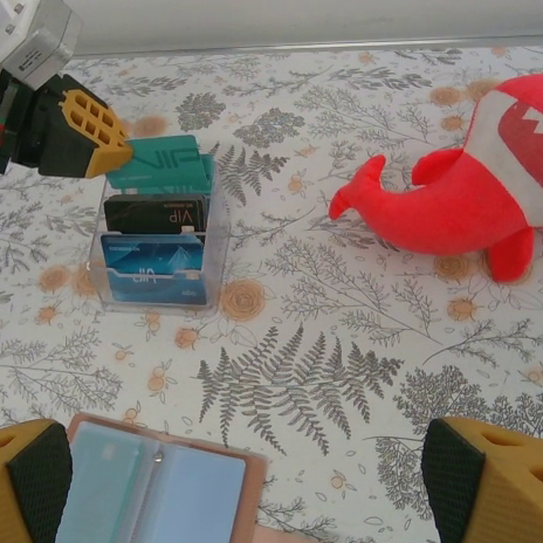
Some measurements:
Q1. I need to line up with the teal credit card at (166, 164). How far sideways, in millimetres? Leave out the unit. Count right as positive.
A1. -65

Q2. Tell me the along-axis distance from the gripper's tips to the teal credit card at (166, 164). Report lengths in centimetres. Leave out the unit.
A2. 31.2

